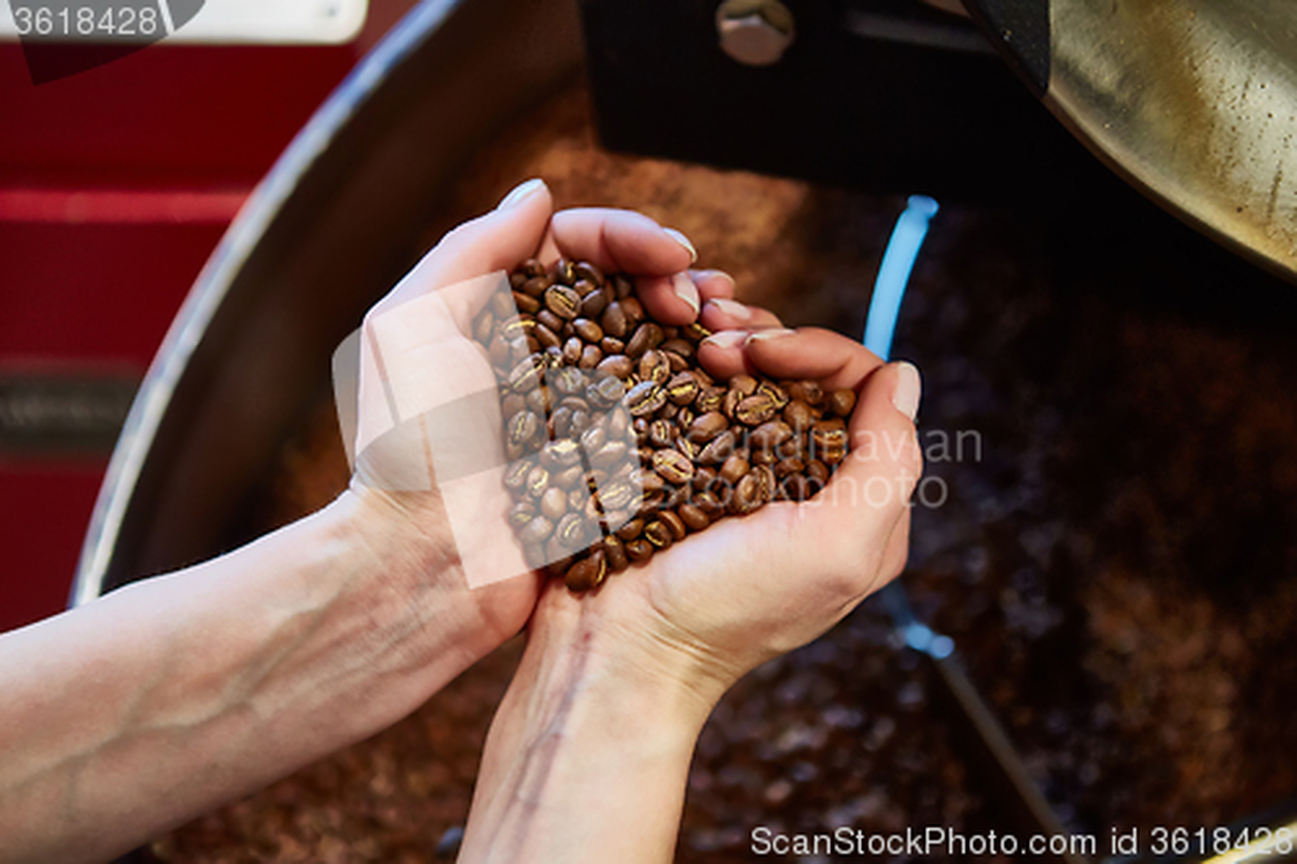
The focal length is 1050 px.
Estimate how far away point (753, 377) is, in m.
0.305
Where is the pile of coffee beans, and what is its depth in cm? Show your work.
Location: (636, 426)
Opposite edges: (475, 336), (813, 494)
Apparent span = √((813 − 475)² + (494 − 336)²) = 373 px
Physical span ≈ 10.5 cm
Distance from the camera = focal length × physical span / apparent span = 1050 × 10.5 / 373 = 29.6 cm
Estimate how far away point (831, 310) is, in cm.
37.6
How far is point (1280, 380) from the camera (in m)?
0.358
